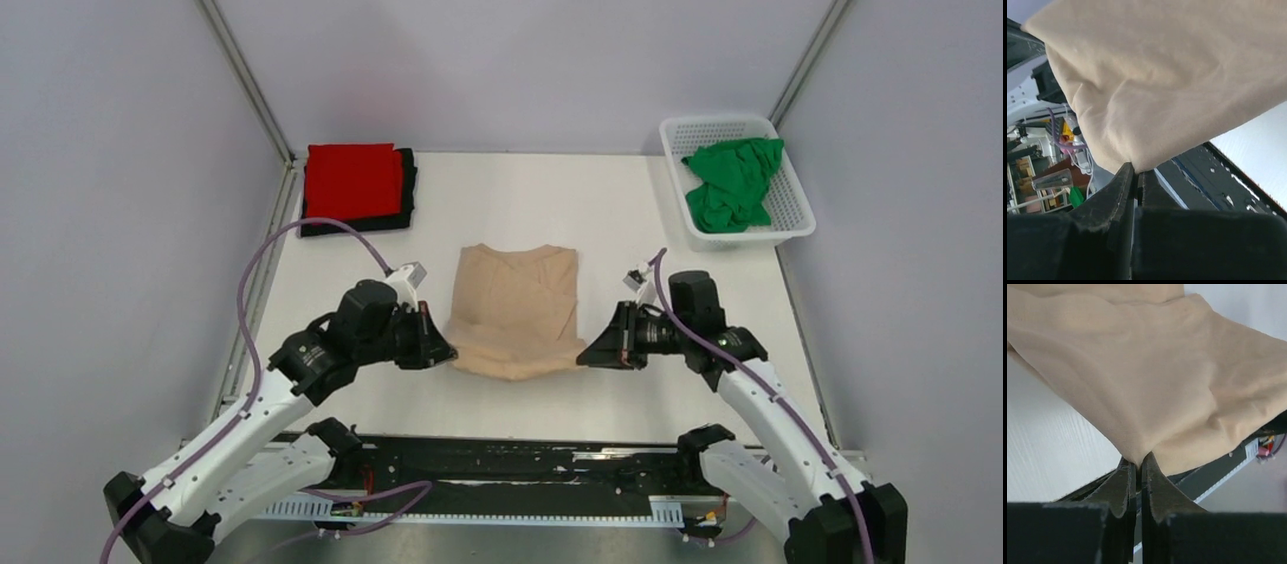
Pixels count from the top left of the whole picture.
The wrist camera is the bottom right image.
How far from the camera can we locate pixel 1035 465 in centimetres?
26.6

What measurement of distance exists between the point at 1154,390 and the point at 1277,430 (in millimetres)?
376

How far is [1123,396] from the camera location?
164 millimetres

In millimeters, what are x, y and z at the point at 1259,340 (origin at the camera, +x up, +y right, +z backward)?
(90, 122, -275)

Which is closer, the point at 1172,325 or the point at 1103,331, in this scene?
the point at 1103,331

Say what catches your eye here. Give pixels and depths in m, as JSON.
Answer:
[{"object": "cloth", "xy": [1158, 371], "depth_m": 0.228}]

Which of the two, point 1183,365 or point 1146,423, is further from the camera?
point 1183,365

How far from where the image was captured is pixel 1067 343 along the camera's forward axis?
18.4 centimetres

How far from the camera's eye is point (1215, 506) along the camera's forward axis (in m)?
0.484

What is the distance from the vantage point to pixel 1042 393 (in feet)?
0.848

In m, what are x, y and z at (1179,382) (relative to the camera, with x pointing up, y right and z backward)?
(0.036, 0.028, -0.217)

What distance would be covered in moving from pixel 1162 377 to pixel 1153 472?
12.9 cm

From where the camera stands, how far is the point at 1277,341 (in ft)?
0.882

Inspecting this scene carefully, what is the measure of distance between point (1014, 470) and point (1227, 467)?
14.66 inches

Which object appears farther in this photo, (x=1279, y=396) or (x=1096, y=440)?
(x=1096, y=440)

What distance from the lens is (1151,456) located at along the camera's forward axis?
0.132 meters

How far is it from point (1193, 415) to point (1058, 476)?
18.2 centimetres

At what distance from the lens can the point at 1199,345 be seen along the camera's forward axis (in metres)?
0.284
